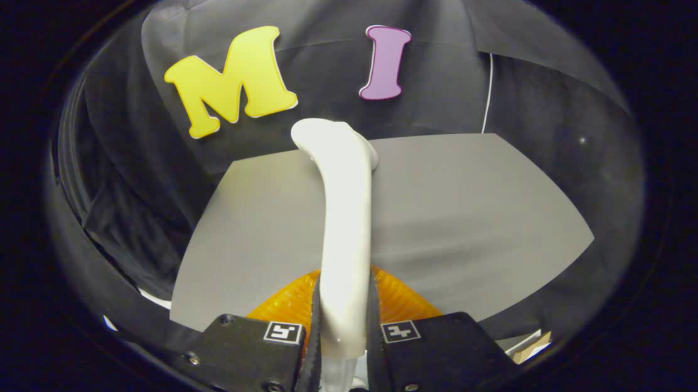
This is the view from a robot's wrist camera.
Depth to point (386, 52), please.
1: 43.2 cm
2: 22.8 cm
-> 1: 43.2 cm
Depth to point (441, 298), please.
1: 6.7 cm
2: 14.0 cm
3: 29.7 cm
4: 62.7 cm
-> 2: 14.0 cm
Depth to point (498, 85), please.
1: 44.0 cm
2: 100.0 cm
3: 29.2 cm
4: 66.3 cm
-> 1: 44.0 cm
Depth to point (424, 170), please.
1: 28.0 cm
2: 17.2 cm
-> 1: 28.0 cm
Depth to point (181, 238), please.
1: 4.2 cm
2: 8.8 cm
3: 18.6 cm
-> 3: 18.6 cm
Depth to point (338, 98), please.
1: 31.3 cm
2: 86.0 cm
3: 18.9 cm
4: 51.9 cm
-> 4: 51.9 cm
What is the distance between the camera and point (252, 266)?
1: 27.3 cm
2: 11.5 cm
3: 17.8 cm
-> 3: 17.8 cm
